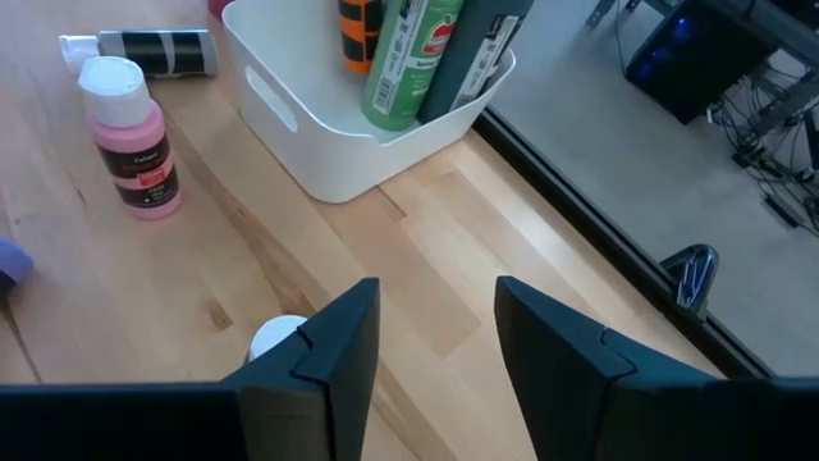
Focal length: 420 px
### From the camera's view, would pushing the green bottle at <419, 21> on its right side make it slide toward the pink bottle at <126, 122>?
yes

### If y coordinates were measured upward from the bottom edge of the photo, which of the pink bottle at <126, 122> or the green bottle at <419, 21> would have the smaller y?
the pink bottle

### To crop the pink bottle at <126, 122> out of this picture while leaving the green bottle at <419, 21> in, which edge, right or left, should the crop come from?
left

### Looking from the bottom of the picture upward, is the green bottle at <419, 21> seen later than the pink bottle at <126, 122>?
yes

